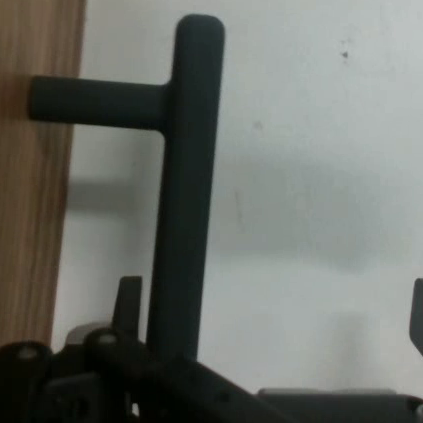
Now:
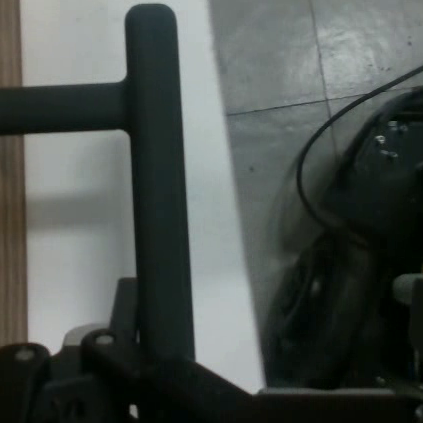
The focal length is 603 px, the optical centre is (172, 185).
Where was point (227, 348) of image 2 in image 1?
out of view
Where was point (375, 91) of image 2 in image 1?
out of view
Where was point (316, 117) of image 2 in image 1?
out of view
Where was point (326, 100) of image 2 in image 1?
out of view
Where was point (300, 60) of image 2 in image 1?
out of view
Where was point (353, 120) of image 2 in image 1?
out of view
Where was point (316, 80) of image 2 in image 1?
out of view
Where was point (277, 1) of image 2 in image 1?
out of view
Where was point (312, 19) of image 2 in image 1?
out of view
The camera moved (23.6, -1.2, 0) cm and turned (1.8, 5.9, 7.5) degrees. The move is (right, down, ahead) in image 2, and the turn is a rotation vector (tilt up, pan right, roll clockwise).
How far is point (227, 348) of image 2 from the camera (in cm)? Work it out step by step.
In image 1: out of view, so can't triangulate
Depth ≈ 24.1 cm
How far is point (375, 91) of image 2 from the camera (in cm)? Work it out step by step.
In image 1: out of view, so can't triangulate
Depth ≈ 107.3 cm
